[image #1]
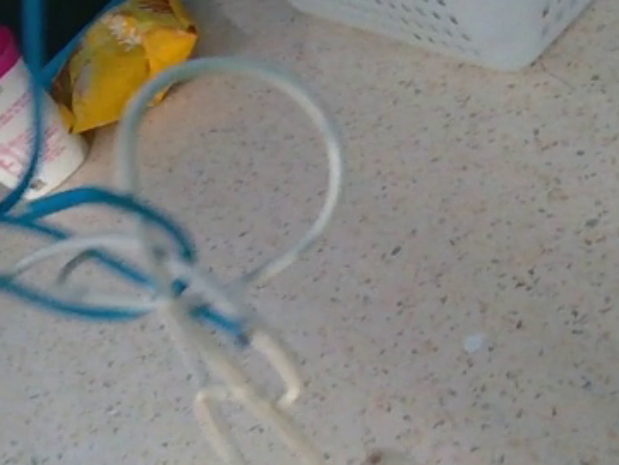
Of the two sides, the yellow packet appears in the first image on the left.
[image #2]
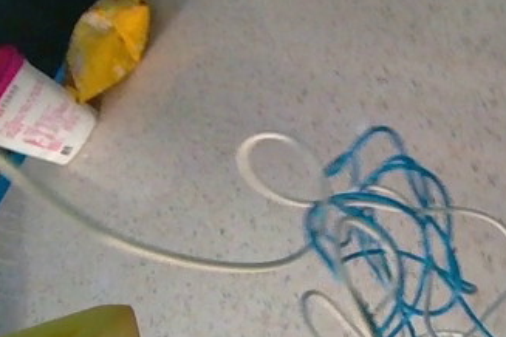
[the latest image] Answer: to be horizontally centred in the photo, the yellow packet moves right.
